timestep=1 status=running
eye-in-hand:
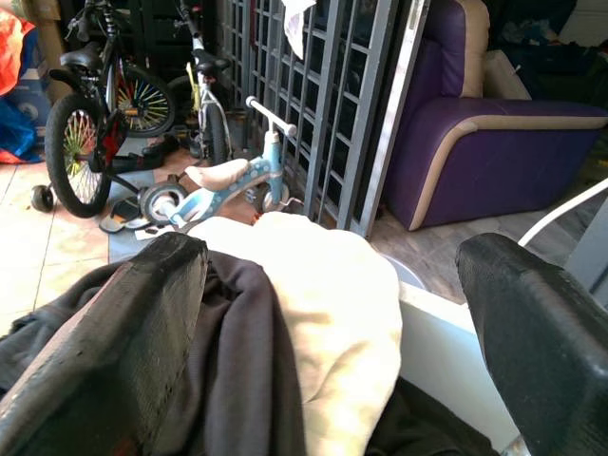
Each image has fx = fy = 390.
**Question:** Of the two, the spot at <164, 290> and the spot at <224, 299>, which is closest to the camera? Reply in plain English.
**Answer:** Measured from the camera, the closer of the spot at <164, 290> and the spot at <224, 299> is the spot at <164, 290>.

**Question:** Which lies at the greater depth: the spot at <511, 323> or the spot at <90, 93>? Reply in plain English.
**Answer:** Comparing the spot at <90, 93> and the spot at <511, 323>, the more distant object is the spot at <90, 93>.

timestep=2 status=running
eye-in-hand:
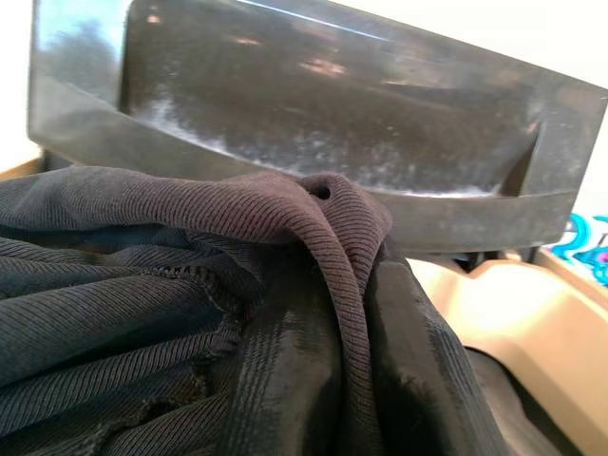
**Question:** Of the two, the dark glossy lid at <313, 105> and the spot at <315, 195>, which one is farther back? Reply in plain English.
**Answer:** Of the dark glossy lid at <313, 105> and the spot at <315, 195>, the one sitting further away is the dark glossy lid at <313, 105>.

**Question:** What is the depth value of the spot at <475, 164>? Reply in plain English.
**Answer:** Measured from the camera, the spot at <475, 164> is 0.374 metres away.

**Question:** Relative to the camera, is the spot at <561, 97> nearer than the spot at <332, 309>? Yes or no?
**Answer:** No.

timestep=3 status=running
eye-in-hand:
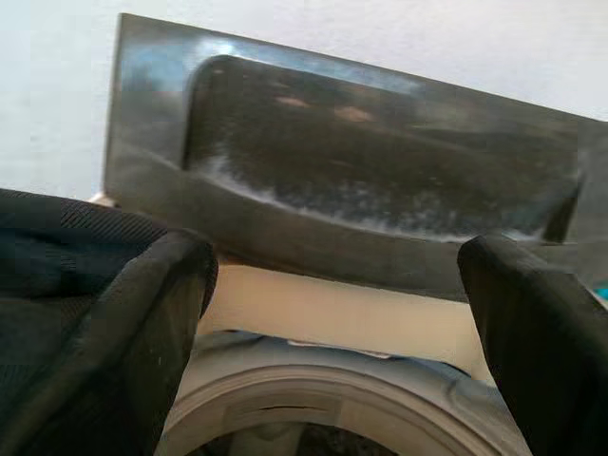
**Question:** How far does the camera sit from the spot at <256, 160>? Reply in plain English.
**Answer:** The camera sees the spot at <256, 160> at a depth of 0.311 metres.

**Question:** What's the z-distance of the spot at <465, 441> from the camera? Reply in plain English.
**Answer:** The spot at <465, 441> appears at a camera distance of 0.409 metres.

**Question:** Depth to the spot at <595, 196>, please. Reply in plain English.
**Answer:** The distance from the camera to the spot at <595, 196> comes out to 0.344 metres.

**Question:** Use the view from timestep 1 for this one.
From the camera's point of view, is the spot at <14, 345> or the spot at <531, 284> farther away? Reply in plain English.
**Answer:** Comparing how far the spot at <531, 284> and the spot at <14, 345> are from the camera, the farther is the spot at <14, 345>.

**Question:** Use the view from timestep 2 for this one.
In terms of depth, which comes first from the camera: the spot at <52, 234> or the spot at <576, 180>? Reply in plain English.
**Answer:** Comparing the spot at <52, 234> and the spot at <576, 180>, the smaller distance from the camera belongs to the spot at <52, 234>.

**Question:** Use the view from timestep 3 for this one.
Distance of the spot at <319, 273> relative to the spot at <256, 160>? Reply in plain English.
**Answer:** In the real scene, the spot at <256, 160> and the spot at <319, 273> are separated by 0.118 metres, point to point.

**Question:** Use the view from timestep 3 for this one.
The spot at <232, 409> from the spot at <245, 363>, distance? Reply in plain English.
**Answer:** The spot at <245, 363> lies at a distance from the spot at <232, 409> of about 0.063 metres.

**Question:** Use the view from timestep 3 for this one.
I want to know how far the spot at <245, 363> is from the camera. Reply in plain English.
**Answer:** The distance from the camera to the spot at <245, 363> is 0.397 metres.

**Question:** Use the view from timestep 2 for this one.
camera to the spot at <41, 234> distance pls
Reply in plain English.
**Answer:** From the lens, the spot at <41, 234> is about 0.101 metres away.

